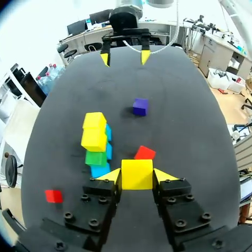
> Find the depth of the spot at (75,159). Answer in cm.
~24.5 centimetres
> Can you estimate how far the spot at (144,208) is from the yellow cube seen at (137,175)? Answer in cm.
~13.8 centimetres
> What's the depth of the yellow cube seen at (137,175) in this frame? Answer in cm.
~9.9 centimetres
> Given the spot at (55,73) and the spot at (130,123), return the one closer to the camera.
the spot at (130,123)
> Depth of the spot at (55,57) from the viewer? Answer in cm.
~186.5 centimetres
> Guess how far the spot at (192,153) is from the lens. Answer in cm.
~21.1 centimetres
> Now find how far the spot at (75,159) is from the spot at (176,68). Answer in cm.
~47.5 centimetres
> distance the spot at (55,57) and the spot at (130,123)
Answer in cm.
~285.6 centimetres
